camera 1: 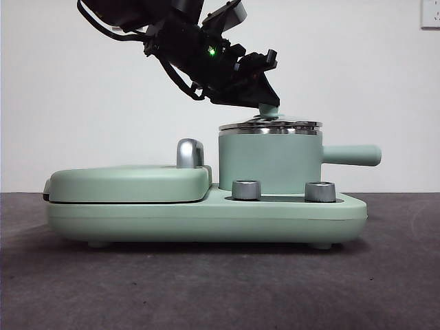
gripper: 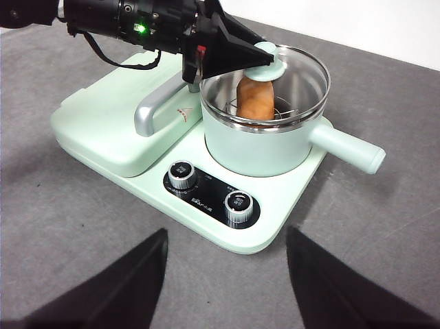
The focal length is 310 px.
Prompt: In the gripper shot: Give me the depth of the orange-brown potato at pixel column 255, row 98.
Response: The orange-brown potato at pixel column 255, row 98 sits about 14.7 inches away.

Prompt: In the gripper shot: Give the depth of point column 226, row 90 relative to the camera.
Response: It's about 16.9 inches away.

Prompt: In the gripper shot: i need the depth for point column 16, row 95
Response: It's 24.0 inches away.

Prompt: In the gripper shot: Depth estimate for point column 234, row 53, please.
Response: About 13.3 inches from the camera.

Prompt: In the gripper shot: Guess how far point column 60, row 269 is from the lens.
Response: Depth: 15.1 inches.

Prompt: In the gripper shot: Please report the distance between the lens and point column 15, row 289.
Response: Depth: 14.5 inches.

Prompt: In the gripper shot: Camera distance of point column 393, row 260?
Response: The camera is 15.1 inches from point column 393, row 260.

